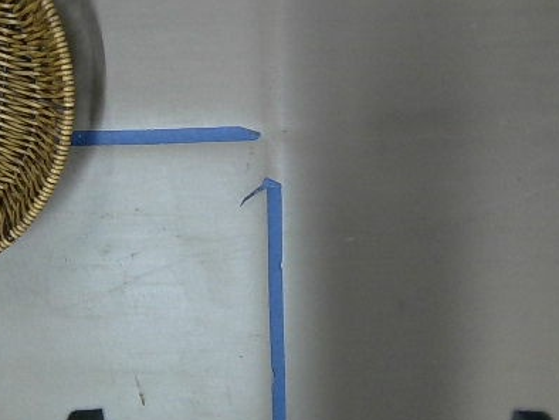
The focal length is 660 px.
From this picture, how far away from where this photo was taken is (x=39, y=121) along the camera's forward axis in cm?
42.7

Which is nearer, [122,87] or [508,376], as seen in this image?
[122,87]

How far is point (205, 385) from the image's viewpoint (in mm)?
473

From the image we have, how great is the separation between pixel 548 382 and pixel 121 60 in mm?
360

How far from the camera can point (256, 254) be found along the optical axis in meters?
0.451

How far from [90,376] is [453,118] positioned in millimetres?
310

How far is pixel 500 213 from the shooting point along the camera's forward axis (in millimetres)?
438

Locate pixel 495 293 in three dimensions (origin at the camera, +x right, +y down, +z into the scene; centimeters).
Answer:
(14.4, 5.5, 45.0)

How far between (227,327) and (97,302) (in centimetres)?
9.4

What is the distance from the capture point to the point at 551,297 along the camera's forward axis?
17.68 inches

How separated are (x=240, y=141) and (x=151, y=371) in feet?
0.585

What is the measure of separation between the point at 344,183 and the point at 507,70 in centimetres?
12.2

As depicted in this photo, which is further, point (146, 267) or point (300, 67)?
point (146, 267)

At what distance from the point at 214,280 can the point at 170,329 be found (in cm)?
4.9

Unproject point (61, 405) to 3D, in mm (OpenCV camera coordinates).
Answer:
(-161, 144, 482)

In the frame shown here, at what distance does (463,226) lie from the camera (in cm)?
44.1

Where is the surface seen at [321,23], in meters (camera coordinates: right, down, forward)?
(0.026, -0.117, 0.416)

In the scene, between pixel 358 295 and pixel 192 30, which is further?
pixel 358 295

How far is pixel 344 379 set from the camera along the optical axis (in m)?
0.468

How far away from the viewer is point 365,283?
1.483 feet

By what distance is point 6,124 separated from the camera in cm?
43.1
